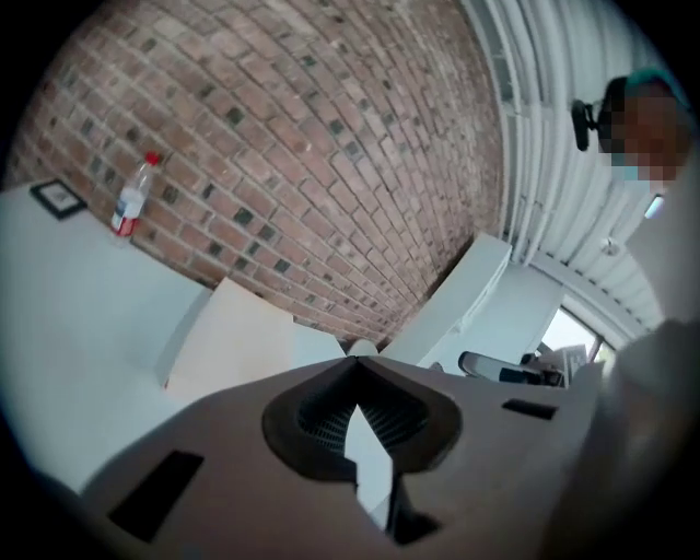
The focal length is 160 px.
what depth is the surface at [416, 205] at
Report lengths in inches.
The camera is 26.3 inches from the surface at [416, 205].

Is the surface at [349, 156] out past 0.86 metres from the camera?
no

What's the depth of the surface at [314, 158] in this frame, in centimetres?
38.8 centimetres from the camera.

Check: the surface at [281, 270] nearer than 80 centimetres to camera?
yes

